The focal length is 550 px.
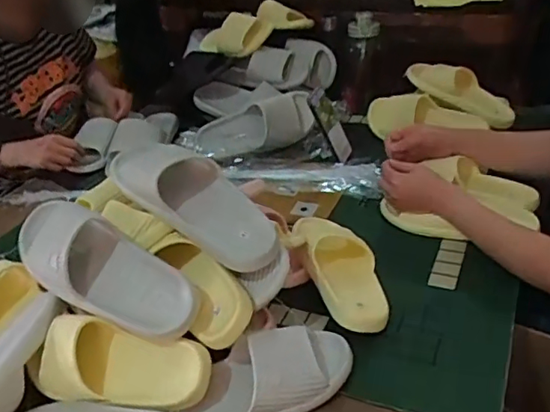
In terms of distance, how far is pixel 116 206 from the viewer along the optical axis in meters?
0.784

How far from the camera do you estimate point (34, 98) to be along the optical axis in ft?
4.471

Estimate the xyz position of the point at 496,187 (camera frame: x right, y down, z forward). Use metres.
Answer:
(0.415, -0.035, 1.028)

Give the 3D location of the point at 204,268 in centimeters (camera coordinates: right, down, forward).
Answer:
(-9.4, 8.3, 73.8)

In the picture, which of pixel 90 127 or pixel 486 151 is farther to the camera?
pixel 90 127

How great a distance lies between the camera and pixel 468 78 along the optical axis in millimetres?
1263

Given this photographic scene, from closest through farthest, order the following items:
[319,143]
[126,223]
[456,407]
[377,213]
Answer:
[456,407], [126,223], [377,213], [319,143]

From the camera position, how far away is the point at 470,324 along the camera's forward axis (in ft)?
2.490

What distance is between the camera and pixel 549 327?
861 millimetres

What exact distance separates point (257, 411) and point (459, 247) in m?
0.442

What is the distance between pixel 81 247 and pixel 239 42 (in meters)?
0.809

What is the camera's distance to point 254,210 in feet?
2.445

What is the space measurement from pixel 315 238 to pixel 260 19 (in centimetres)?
72.7

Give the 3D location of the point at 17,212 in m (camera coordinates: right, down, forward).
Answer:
(-0.529, 0.014, 1.131)

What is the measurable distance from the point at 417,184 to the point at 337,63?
590mm

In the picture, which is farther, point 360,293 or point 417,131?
point 417,131

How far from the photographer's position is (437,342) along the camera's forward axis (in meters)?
0.733

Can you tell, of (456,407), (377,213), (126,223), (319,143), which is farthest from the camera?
(319,143)

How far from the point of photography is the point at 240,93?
1.315 m

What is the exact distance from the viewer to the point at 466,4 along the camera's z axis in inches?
50.99

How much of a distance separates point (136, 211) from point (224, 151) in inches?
18.16

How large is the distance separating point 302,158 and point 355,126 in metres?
0.153

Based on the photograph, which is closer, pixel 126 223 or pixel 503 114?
pixel 126 223
